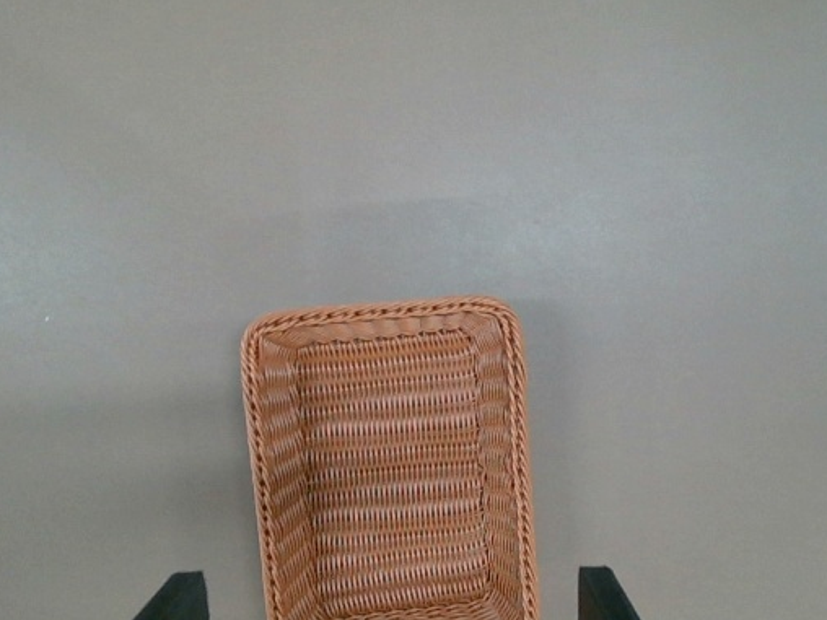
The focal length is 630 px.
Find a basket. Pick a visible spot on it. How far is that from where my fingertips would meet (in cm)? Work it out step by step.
Where the fingertips would meet: at (393, 580), depth ≈ 16.4 cm
Basket: at (386, 409), depth ≈ 60.6 cm
Ahead = object depth - fingertip depth = 60.6 - 16.4 = 44.2 cm
Right of the fingertips ≈ -3.6 cm
Down from the fingertips ≈ -0.4 cm
Distance = sqrt(ahead^2 + right^2 + down^2) = sqrt(44.2^2 + (-3.6)^2 + (-0.4)^2) = 44.3 cm
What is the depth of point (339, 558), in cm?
61.9
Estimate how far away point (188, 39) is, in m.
0.58
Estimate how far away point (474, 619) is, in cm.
60.7
